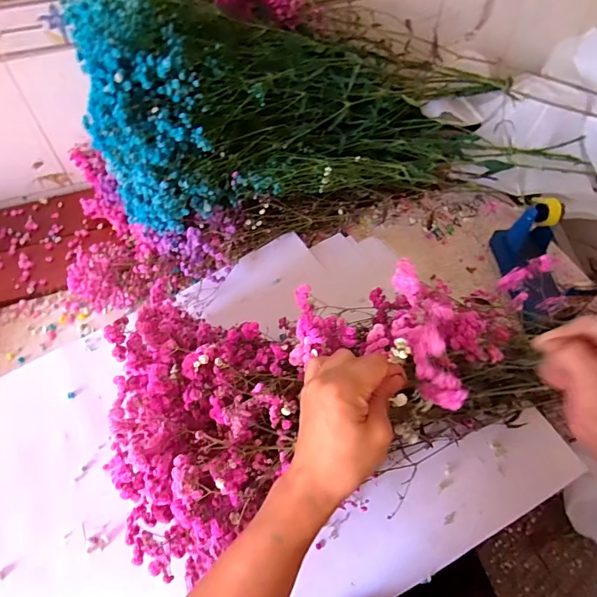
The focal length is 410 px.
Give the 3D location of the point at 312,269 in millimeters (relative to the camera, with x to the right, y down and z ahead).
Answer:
(23, -47, 687)

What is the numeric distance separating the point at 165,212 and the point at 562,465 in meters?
0.627

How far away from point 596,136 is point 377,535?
2.949 feet

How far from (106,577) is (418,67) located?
0.939 meters

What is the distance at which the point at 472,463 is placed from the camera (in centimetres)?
50.2

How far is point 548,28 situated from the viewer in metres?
1.023

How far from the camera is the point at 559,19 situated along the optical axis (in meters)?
1.022

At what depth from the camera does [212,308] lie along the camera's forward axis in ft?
2.083

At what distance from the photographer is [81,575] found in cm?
43.6

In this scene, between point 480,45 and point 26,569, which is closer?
point 26,569

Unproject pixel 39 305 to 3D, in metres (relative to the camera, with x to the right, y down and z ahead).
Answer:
(-0.433, 0.013, 0.667)

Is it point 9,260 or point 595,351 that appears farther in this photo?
point 9,260

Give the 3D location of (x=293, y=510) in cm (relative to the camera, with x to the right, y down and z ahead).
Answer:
(-0.4, 15.3, 28.7)

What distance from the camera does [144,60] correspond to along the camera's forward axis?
0.525 m

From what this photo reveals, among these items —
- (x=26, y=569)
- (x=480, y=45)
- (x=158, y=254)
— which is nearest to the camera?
(x=26, y=569)

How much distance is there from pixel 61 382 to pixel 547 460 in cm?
65.3

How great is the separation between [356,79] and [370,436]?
0.615m

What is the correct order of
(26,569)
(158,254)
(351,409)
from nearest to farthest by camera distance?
(351,409) → (26,569) → (158,254)

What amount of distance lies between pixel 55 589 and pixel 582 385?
0.584 m

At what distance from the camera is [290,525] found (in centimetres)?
28.4

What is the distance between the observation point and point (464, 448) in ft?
1.666

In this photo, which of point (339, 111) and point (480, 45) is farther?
point (480, 45)

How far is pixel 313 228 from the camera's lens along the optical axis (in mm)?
759
